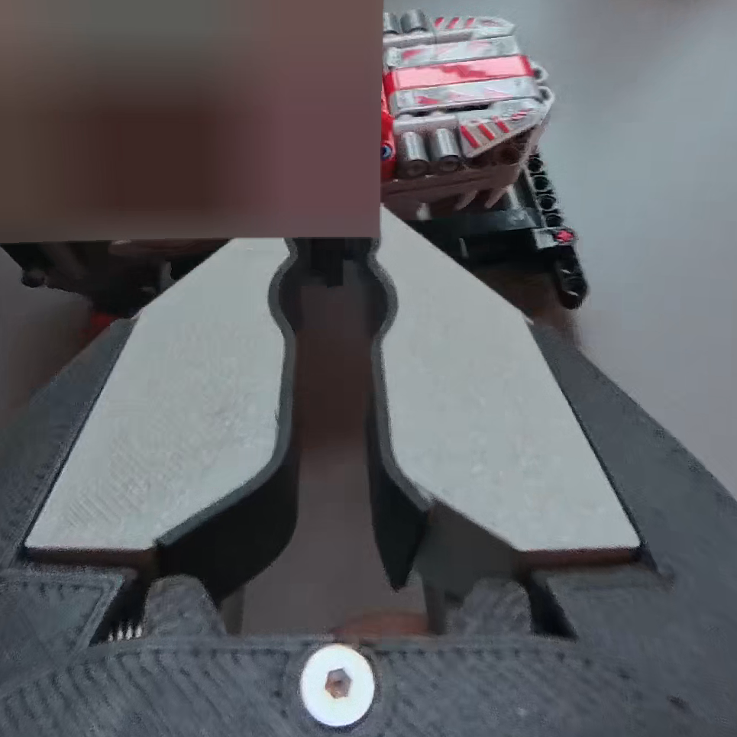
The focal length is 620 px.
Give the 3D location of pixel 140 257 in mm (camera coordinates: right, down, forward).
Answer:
(-71, -36, 184)

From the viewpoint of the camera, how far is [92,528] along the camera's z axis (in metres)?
0.07

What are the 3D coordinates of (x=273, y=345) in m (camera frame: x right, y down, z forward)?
(-0.014, -0.005, 0.091)

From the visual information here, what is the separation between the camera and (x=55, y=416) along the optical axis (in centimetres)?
7.9

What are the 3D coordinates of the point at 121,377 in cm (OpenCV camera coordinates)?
(-3.4, 0.0, 8.4)

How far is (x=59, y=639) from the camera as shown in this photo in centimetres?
6.0

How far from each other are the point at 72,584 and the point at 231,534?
0.053 feet

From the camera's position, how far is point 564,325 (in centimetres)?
20.0

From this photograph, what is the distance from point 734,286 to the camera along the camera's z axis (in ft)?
0.65

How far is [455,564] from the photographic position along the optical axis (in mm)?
74

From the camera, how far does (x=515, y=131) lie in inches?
5.77

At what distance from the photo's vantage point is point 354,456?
19.3cm

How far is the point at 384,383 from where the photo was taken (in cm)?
8.6
